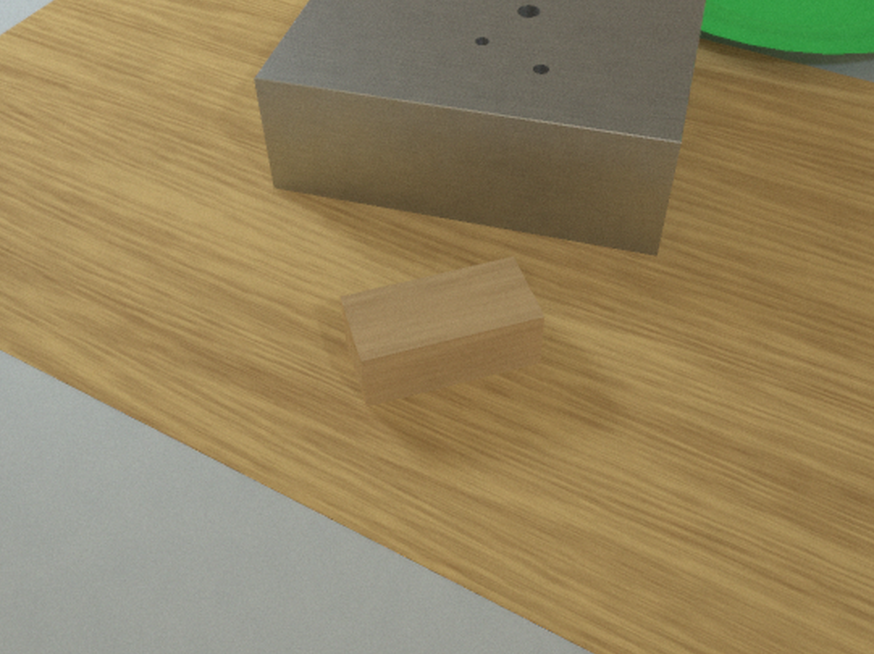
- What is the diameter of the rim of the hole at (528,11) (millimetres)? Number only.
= 11
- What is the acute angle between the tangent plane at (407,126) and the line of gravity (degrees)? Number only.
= 0
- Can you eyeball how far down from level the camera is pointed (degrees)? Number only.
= 49
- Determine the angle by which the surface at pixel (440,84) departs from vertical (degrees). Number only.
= 90
